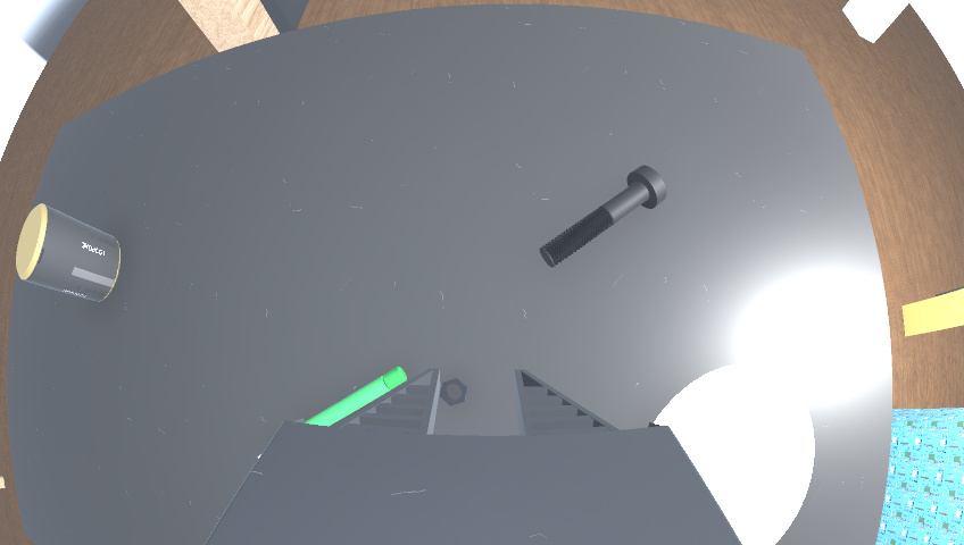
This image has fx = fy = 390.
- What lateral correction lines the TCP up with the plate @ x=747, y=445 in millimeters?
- Estimate: 198 mm right.
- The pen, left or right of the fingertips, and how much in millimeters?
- Just about 78 mm left.
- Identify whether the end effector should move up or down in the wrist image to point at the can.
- I'd say up.
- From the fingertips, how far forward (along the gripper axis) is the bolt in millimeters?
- 137 mm along the approach axis.
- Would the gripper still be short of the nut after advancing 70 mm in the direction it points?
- Yes.
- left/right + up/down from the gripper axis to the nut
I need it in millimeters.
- 20 mm left and 73 mm down to line up with the nut.
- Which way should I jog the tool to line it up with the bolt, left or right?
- My answer: right.
